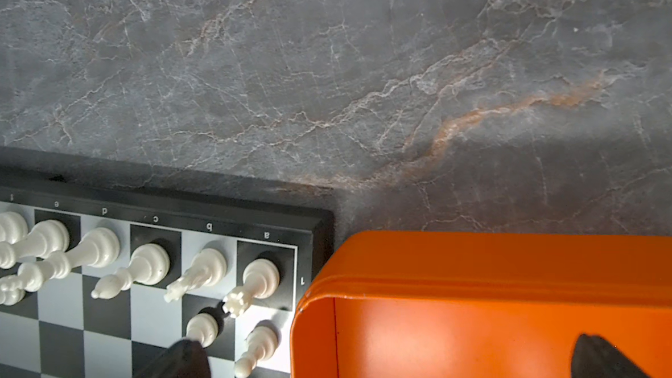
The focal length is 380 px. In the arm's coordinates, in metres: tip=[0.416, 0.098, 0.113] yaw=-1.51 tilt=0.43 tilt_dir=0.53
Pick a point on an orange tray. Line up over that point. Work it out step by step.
Orange tray: at (504, 266)
Going straight down, the gripper lands at: (414, 263)
Error right in the image ≈ 0.035 m
Error up in the image ≈ -0.002 m
Image right, in the arm's axes = (cos(yaw), sin(yaw)) = (cos(-1.51), sin(-1.51)) = (0.061, -0.998)
Image up, in the arm's axes = (-sin(yaw), cos(yaw)) = (0.998, 0.061)
Move = error right * image right + error up * image up = 0.035 * (0.061, -0.998) + (-0.002) * (0.998, 0.061) = (0.000, -0.035) m
Goal = tip + move = (0.416, 0.098) + (0.000, -0.035) = (0.416, 0.063) m
Length of the move = sqrt(0.000^2 + (-0.035)^2) = 0.035 m
Lined up to begin with (within 0.02 m)? 0.035 >= 0.02, so no
